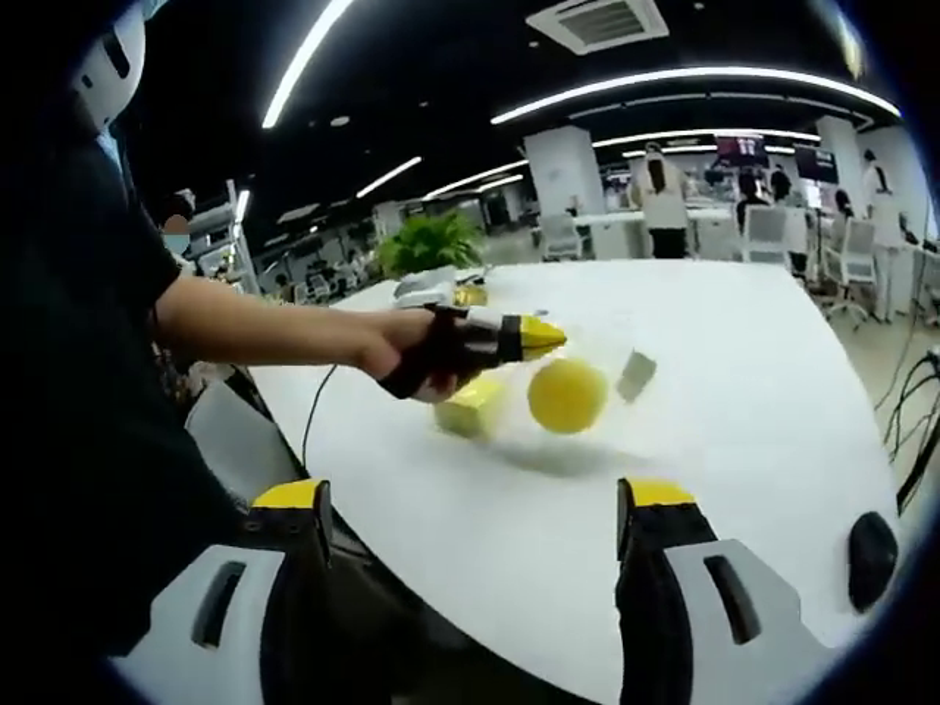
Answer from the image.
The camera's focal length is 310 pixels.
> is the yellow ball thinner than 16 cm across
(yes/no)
yes
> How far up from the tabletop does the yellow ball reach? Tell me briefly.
I'd say 10.3 cm.
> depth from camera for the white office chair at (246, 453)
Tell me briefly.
Its depth is about 33.0 cm.
